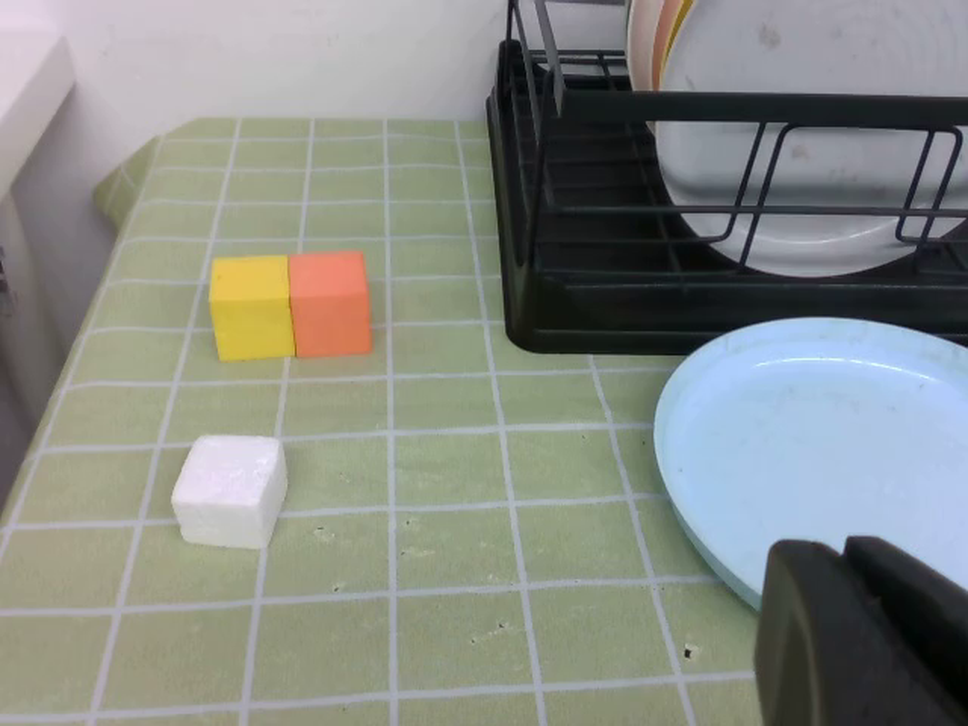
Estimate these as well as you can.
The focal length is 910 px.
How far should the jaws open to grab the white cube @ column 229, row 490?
0.045 m
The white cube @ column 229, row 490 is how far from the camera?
0.356 m
